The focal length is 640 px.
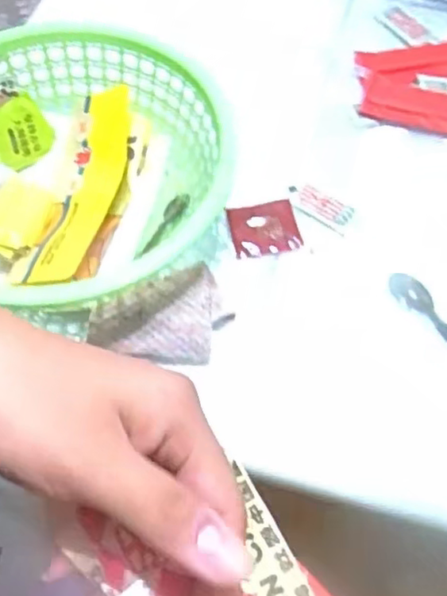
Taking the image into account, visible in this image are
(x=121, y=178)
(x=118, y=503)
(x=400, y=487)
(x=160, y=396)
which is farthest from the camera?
(x=121, y=178)

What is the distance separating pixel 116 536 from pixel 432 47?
726 mm

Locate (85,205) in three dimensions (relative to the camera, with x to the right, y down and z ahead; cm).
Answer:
(-13.7, -9.1, 62.0)

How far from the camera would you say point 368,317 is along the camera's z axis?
598 mm

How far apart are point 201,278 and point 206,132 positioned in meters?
0.148

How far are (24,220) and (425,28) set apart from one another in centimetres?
54.2

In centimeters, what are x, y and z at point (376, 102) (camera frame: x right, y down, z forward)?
(17.1, -22.0, 72.2)

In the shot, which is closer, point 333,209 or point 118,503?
point 118,503

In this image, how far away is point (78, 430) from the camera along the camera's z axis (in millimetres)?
206

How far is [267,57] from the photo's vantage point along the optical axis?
1.004 metres

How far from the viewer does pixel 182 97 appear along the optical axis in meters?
0.641

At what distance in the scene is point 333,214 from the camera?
2.148 ft

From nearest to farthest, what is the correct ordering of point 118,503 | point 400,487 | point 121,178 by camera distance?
point 118,503, point 400,487, point 121,178

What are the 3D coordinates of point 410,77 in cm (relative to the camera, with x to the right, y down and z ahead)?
(21.7, -25.8, 75.2)

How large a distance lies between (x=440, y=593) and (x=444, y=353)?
3.105ft

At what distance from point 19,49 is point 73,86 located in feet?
0.229

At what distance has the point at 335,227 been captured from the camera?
65.0 cm

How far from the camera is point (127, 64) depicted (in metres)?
0.654

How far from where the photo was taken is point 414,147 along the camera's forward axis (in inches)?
28.34

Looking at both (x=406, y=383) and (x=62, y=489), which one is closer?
(x=62, y=489)

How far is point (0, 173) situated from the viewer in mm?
618

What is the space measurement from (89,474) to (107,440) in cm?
1.3

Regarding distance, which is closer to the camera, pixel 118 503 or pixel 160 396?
pixel 118 503
